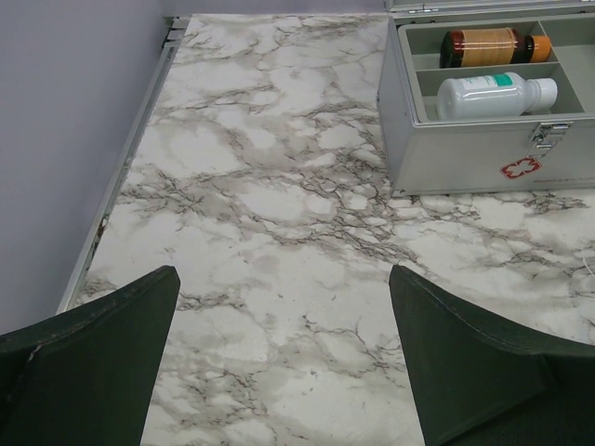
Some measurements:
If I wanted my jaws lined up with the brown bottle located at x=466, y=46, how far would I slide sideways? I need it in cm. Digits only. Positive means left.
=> -17.1
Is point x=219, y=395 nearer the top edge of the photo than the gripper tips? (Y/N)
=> N
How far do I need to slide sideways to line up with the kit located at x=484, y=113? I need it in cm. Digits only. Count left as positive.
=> -17.6
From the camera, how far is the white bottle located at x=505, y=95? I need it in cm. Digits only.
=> 32.6
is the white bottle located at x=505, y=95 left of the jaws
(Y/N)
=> N
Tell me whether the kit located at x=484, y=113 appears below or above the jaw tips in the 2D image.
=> above
